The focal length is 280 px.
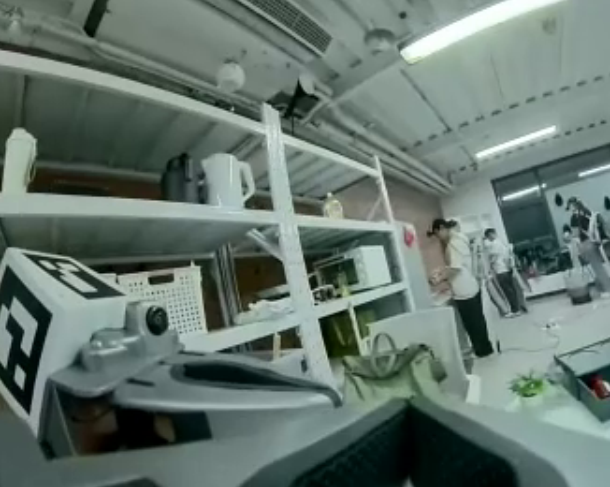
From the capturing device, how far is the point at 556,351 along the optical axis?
169.5 cm

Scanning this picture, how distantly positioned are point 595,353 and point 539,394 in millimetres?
208

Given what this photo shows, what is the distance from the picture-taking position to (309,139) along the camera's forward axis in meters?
2.556

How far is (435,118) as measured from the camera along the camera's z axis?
3043 millimetres

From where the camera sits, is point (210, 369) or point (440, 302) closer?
point (210, 369)

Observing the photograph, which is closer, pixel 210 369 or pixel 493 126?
pixel 210 369

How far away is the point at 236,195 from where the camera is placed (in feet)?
3.903

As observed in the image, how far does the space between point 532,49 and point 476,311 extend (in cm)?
272.6

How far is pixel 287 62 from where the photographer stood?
5.728 ft

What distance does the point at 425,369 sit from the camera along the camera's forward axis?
1067mm

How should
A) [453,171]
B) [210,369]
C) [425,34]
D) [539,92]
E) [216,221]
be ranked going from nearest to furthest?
[210,369] < [216,221] < [425,34] < [539,92] < [453,171]

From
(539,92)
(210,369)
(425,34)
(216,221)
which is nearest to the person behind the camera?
(210,369)

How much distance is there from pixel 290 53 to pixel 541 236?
437.3cm

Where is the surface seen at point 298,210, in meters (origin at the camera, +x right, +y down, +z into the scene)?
(-0.053, -0.248, 2.209)

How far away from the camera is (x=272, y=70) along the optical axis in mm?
1803

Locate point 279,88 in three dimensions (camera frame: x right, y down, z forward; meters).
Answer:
(-0.231, -1.104, 1.997)

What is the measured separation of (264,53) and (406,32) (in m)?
1.106

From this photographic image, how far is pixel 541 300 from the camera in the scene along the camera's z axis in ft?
10.923

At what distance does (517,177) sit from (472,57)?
108.07 inches

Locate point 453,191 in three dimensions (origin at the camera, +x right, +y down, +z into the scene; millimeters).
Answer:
(2582, -966, 4506)

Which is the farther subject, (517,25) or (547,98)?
(547,98)

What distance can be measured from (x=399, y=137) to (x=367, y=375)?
318.2 centimetres

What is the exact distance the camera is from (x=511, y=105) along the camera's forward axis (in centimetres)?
274.4
